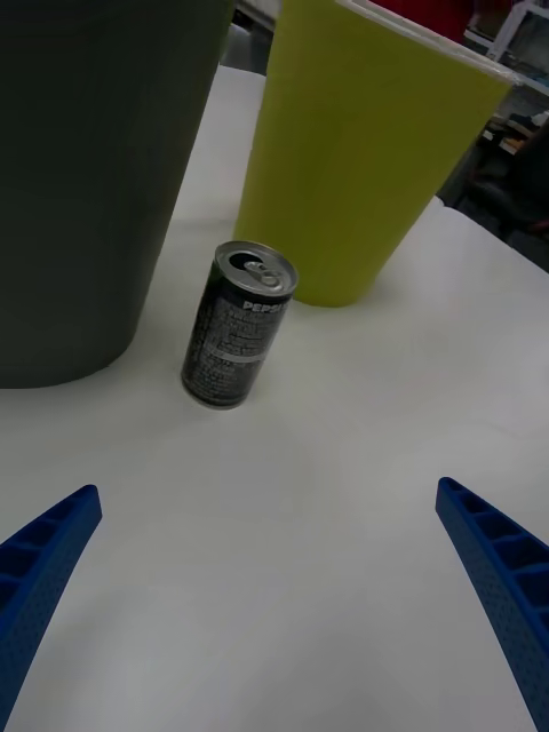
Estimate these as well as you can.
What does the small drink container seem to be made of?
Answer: It seems to be made of metal.
Camera distance of the gray bin at <93, 173> in centimetres? Round it.
Answer: The photo places the gray bin at <93, 173> at a depth of 19cm.
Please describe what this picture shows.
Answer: A small dark Pepsi can stands on a white surface beside a dark gray container and a yellow-green one, with two blue gripper fingers at the lower edges.
Give me the range from the camera to the small silver-gray can at <239, 326>. I need it in centimetres. Round it.
Answer: The camera sees the small silver-gray can at <239, 326> at a depth of 27cm.
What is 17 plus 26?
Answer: 17 plus 26 is 43.
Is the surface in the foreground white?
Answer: Yes, the surface in the foreground is white.
Please tell me the depth of the green bin at <366, 150> as seen from the camera. I need it in centimetres. Round it.
Answer: The green bin at <366, 150> is at a depth of 33cm.
